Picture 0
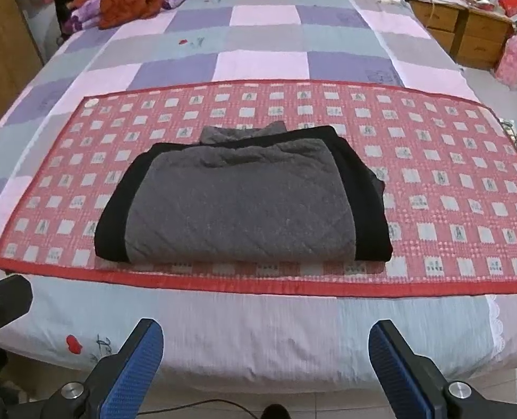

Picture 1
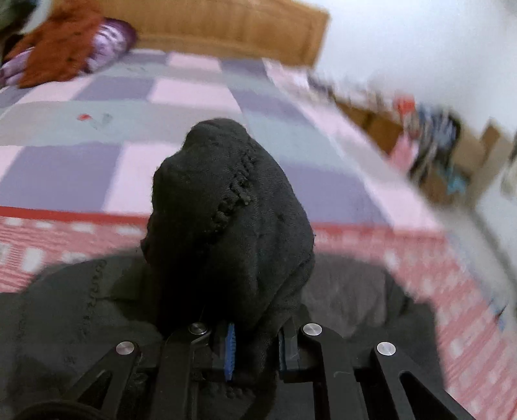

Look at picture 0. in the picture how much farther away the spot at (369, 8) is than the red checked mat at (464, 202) My estimate is 803 mm.
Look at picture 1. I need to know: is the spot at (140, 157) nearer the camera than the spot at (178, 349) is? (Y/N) N
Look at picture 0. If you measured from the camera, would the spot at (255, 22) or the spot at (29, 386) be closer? The spot at (29, 386) sits closer.
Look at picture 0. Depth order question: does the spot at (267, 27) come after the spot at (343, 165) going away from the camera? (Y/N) Y
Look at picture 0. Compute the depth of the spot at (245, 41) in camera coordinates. Roughly 1217 mm.
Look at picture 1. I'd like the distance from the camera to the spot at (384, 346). The depth is 58 mm.
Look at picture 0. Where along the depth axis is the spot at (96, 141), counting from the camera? The camera is 888 mm from the spot at (96, 141).
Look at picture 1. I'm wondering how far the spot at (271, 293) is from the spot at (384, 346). About 53 mm apart.
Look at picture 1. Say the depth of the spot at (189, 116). Around 427 mm.
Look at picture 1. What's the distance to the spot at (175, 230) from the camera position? It's roughly 83 mm from the lens.
